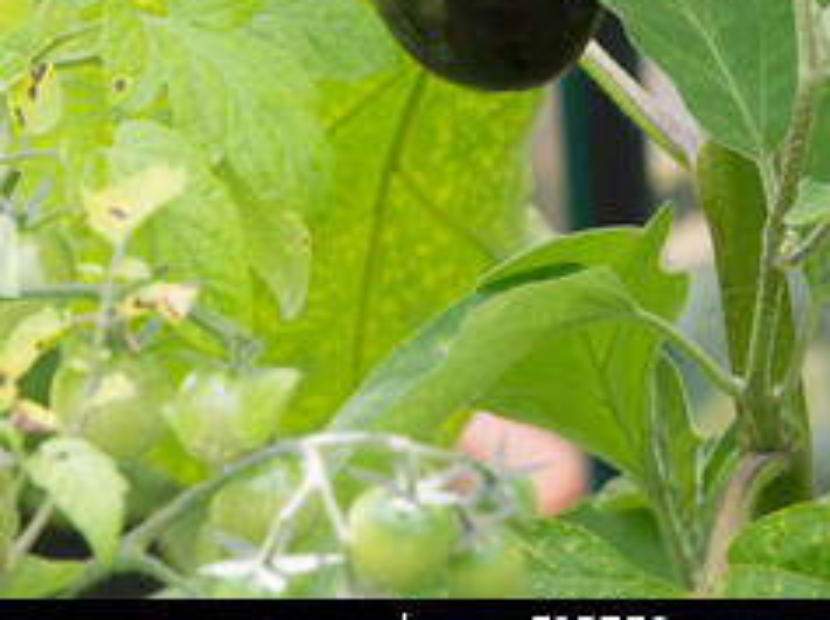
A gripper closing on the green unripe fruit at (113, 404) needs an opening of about 0.026 meters.
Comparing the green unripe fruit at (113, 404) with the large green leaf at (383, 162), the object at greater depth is the large green leaf.
